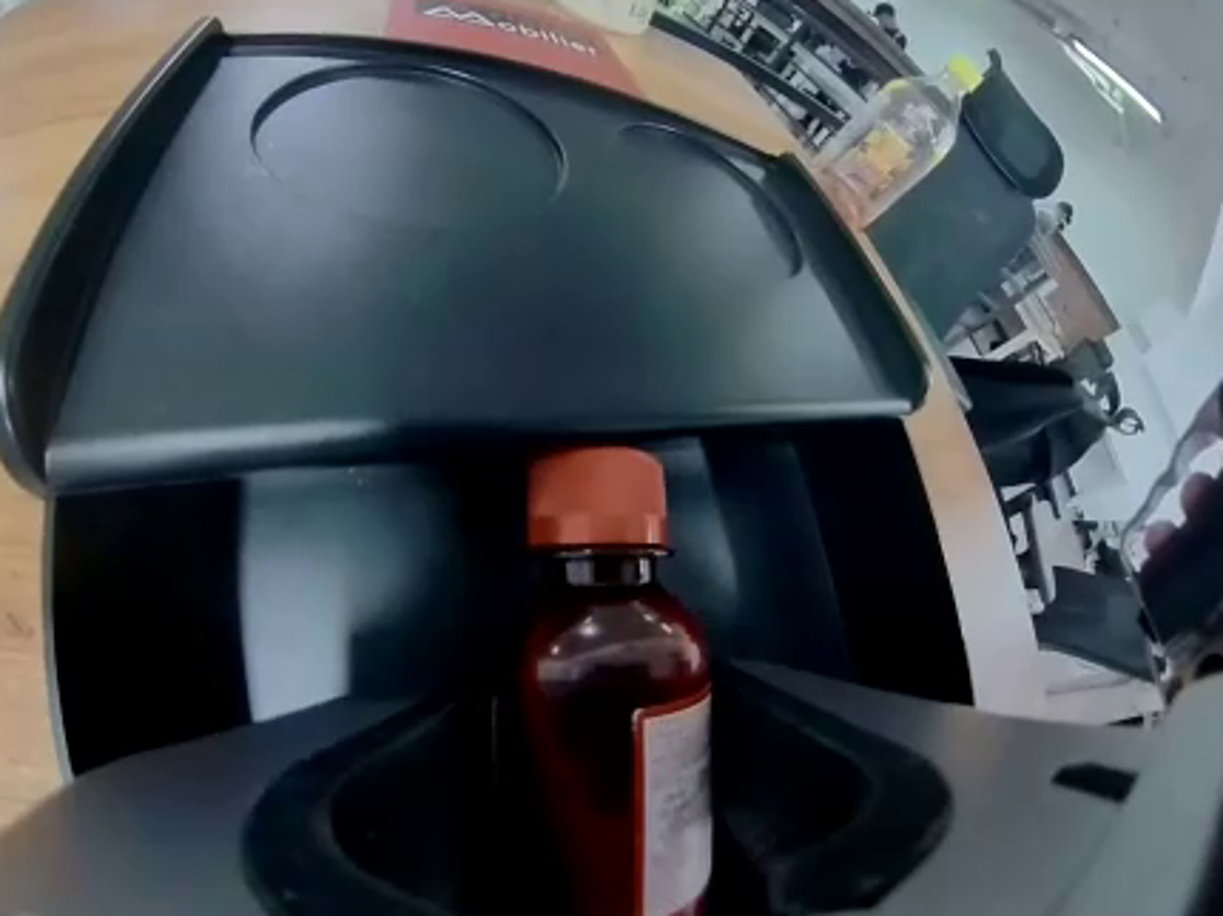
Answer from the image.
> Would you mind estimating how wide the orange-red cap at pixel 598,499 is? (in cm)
1.9 cm
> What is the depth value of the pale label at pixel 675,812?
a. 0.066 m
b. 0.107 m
a
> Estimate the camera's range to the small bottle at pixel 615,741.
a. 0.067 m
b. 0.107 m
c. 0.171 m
a
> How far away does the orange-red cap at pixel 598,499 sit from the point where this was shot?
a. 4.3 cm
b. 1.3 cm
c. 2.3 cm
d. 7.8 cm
d
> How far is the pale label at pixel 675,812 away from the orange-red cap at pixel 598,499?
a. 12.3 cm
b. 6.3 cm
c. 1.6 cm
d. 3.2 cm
b
